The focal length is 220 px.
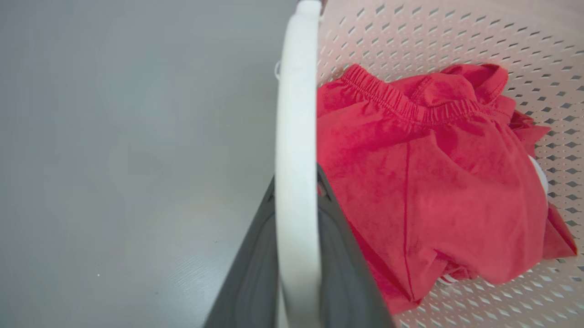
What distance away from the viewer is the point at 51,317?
18.3 centimetres

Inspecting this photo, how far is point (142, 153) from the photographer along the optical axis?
0.691ft

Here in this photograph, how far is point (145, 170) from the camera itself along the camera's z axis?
20.9 centimetres

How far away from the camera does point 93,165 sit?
0.205 m

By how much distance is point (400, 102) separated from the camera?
15.1 centimetres

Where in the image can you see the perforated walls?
(410, 32)
